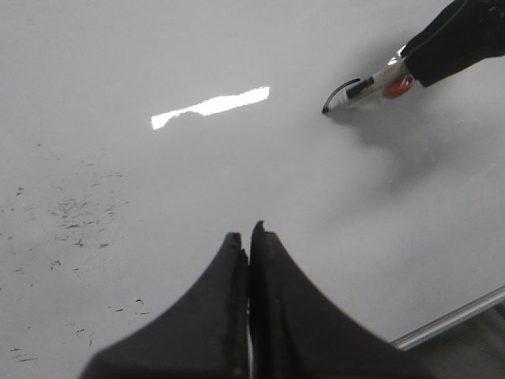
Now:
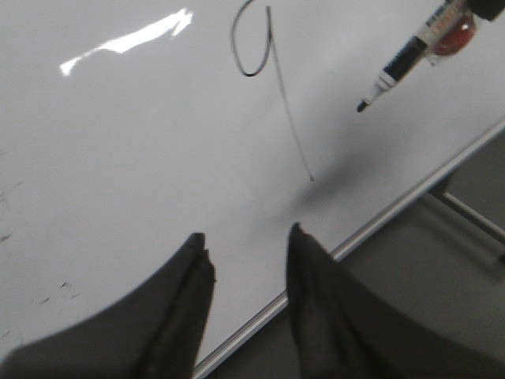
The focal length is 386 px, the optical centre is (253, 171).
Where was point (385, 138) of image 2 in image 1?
[463, 237]
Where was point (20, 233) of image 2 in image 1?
[117, 243]
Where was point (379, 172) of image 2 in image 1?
[451, 270]
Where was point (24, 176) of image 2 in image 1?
[134, 196]
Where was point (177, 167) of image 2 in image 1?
[257, 218]
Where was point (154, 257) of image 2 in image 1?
hidden
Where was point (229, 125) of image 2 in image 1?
[311, 190]
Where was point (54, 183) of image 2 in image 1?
[156, 207]
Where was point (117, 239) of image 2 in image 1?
[192, 271]
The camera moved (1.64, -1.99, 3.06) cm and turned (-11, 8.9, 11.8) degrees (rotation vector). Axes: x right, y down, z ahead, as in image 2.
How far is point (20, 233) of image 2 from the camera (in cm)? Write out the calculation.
In image 1: (117, 243)
Lens distortion: small
Without the rotation = (117, 243) rotated by (11, -8.9, -11.8) degrees = (61, 204)
Disparity in x = 61 − 20 = 41 px
Pixels from centre = 61 − 253 = -192 px
Depth = (focal length × move right − pixels from centre × move ahead) / disparity = (386 × 1.64 − (-192) × 3.06) / 41 = (633.04 − (-587.52)) / 41 = 1220.56 / 41 = 29.8 cm
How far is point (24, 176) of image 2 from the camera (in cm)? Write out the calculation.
In image 1: (134, 196)
Lens distortion: small
Without the rotation = (134, 196) rotated by (11, -8.9, -11.8) degrees = (65, 153)
Disparity in x = 65 − 24 = 41 px
Pixels from centre = 65 − 253 = -188 px
Depth = (focal length × move right − pixels from centre × move ahead) / disparity = (386 × 1.64 − (-188) × 3.06) / 41 = (633.04 − (-575.28)) / 41 = 1208.32 / 41 = 29.5 cm
